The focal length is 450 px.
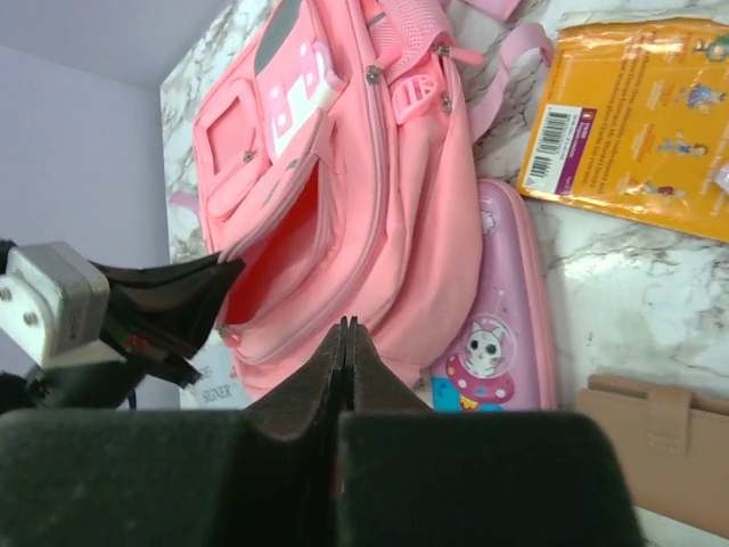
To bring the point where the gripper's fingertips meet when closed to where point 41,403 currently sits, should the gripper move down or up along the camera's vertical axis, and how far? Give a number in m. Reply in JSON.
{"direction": "down", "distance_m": 0.056}

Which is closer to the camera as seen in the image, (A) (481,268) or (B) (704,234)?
(B) (704,234)

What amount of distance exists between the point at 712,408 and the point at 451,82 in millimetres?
275

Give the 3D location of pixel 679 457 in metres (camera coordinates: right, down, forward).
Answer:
(0.186, 0.108, 0.263)

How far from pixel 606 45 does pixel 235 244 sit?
289 millimetres

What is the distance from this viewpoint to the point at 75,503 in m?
0.03

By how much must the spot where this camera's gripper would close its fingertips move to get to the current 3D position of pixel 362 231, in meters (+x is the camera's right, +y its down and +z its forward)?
(0.003, -0.051, 0.169)

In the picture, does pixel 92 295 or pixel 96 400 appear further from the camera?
pixel 96 400

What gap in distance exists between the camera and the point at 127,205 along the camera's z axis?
81.3 centimetres

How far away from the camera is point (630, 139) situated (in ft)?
0.94

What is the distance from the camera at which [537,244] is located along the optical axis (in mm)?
329

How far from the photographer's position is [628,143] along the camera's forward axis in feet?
0.94

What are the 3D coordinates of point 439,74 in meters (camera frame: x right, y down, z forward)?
(0.055, -0.154, 0.340)

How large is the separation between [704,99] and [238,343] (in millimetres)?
388

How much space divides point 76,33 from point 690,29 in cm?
84.5

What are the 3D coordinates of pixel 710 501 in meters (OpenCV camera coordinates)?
(0.198, 0.130, 0.255)

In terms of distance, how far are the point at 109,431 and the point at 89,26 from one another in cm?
90.1

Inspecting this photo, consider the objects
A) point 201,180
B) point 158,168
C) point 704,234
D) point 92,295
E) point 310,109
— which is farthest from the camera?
point 158,168

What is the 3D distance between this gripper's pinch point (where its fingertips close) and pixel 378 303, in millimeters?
163

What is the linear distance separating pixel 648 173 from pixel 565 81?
8.9 centimetres

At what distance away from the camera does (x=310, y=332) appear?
1.155 ft

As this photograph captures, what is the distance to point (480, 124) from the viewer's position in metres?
0.35

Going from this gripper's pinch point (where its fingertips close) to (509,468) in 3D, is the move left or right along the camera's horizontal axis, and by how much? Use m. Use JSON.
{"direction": "right", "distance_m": 0.016}

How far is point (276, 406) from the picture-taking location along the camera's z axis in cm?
8.1

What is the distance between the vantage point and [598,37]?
0.29 meters

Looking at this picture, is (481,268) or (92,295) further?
(481,268)

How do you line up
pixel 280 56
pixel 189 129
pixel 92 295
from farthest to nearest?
pixel 189 129 → pixel 280 56 → pixel 92 295
